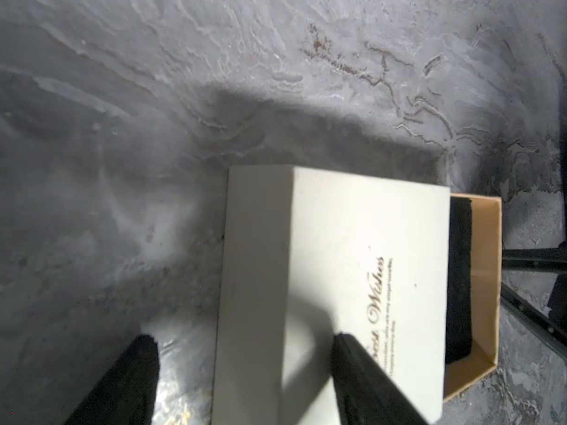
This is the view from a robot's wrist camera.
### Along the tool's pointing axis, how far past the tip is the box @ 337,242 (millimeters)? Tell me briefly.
Looking down the gripper's axis, the fingertips are behind the box @ 337,242 by 15 millimeters.

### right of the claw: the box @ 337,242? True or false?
True.

